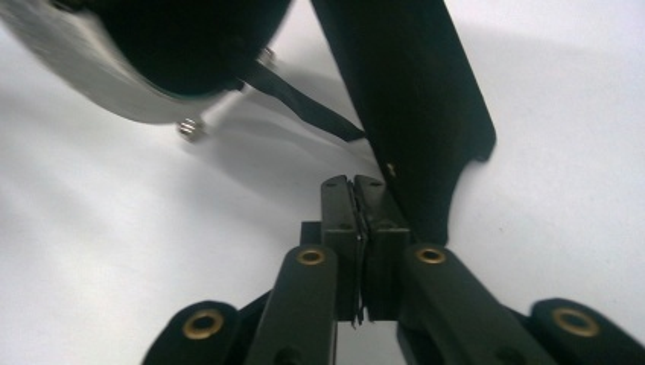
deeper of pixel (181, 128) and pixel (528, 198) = Pixel (181, 128)
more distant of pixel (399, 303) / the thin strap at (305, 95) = The thin strap at (305, 95)
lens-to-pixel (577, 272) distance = 10.5 cm
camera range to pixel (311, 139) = 15.0 cm
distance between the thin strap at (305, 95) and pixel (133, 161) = 8.7 cm
